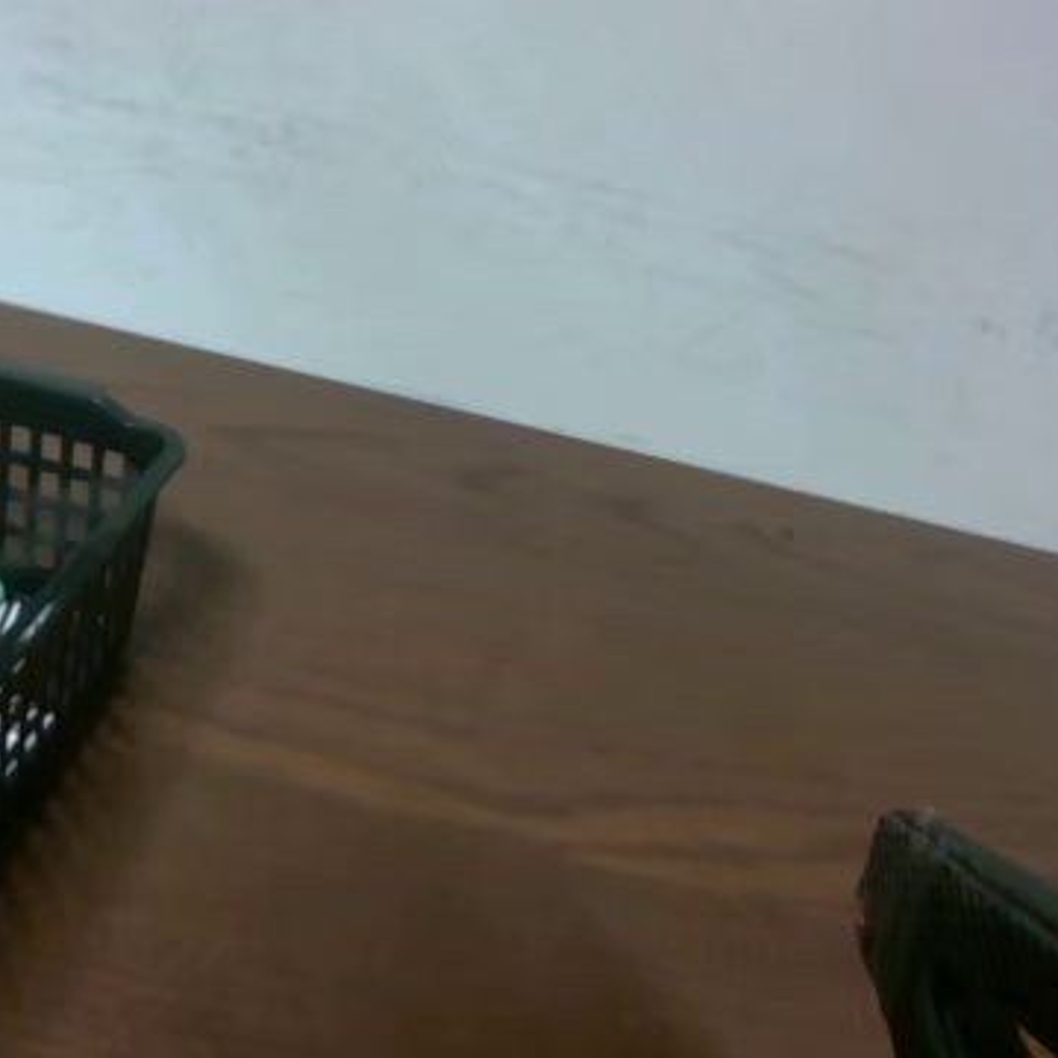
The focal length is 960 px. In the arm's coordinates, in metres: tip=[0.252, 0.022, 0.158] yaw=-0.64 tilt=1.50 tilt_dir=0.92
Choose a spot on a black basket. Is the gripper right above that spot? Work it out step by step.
Black basket: at (39, 489)
Going straight down, the gripper lands: below the picture
Error right in the picture ~ -0.126 m
Error up in the picture ~ 0.246 m
Picture right, in the arm's axes = (cos(yaw), sin(yaw)) = (cos(-0.64), sin(-0.64)) = (0.802, -0.597)
Picture up, in the arm's axes = (-sin(yaw), cos(yaw)) = (0.597, 0.802)
Move = error right * picture right + error up * picture up = -0.126 * (0.802, -0.597) + 0.246 * (0.597, 0.802) = (0.046, 0.273) m
New position = tip + move = (0.252, 0.022) + (0.046, 0.273) = (0.298, 0.295) m
Distance to move = sqrt(0.046**2 + 0.273**2) = 0.277 m
Lined up (within 0.02 m)? 0.277 >= 0.02, so no
